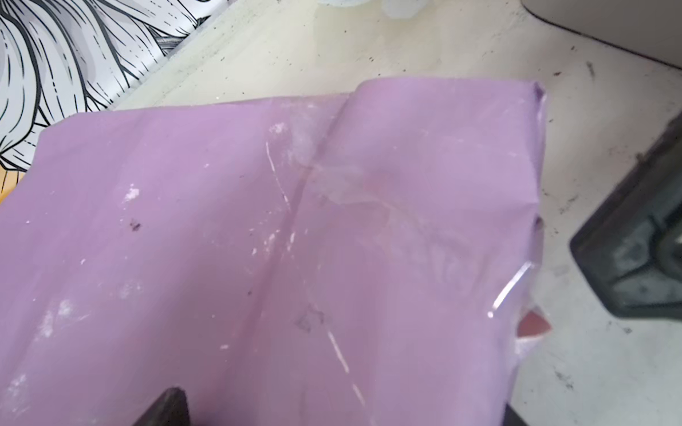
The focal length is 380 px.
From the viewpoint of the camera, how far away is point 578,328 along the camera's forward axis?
145 millimetres

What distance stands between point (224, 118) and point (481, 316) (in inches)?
4.02

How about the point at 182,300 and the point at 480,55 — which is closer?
the point at 182,300

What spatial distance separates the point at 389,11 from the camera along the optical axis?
0.822 feet

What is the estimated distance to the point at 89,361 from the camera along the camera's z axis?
11.0 centimetres

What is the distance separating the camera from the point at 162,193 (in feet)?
0.42

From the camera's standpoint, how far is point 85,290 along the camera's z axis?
12.0 cm

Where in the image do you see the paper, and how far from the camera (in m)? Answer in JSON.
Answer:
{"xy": [212, 248], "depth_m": 0.116}

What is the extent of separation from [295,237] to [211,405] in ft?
0.14

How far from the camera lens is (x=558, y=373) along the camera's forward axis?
0.463ft

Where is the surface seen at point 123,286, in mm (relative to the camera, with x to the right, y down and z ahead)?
(-67, 21, 118)

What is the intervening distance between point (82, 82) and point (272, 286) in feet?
1.07

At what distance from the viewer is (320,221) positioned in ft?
0.33

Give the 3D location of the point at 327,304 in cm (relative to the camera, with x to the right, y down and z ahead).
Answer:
(-0.3, 1.9, 8.8)

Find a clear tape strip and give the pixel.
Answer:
[511,286]

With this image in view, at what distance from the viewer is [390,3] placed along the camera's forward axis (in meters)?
0.25

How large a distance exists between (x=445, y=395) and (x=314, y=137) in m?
0.08

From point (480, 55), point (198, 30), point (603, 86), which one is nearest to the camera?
point (603, 86)

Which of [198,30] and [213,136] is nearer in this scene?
[213,136]
